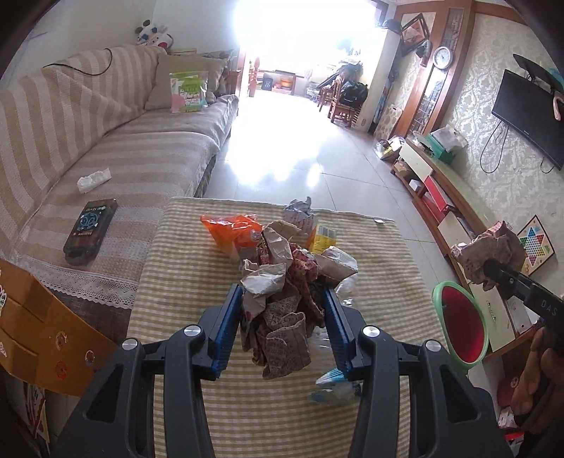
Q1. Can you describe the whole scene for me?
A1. This is a bright living room with a striped sofa on the left, a cloth-covered table in the middle and a long cabinet on the right. Crumpled wrappers and bags lie on the table, and sunlight shines on the tiled floor at the back. A hand at the right edge holds another black gripper with a crumpled item in it.

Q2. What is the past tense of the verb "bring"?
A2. Brought

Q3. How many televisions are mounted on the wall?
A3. One television

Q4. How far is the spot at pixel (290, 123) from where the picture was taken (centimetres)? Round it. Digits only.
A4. 225

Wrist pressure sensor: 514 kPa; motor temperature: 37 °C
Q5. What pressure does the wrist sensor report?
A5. The wrist sensor reports a pressure of 514 kPa.

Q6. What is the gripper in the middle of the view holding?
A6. It is holding a crumpled brown and silver piece of material that looks like wrapping.

